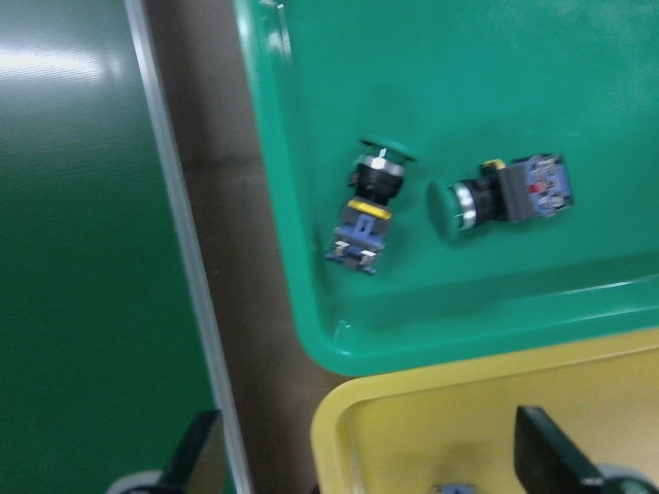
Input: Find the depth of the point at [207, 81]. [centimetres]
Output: 29.3 centimetres
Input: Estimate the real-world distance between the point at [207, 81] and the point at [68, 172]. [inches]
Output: 4.2 inches
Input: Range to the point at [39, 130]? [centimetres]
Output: 22.1 centimetres
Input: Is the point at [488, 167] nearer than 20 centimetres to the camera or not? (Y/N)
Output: N
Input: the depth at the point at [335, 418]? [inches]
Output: 11.5 inches
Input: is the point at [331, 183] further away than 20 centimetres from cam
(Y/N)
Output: Y
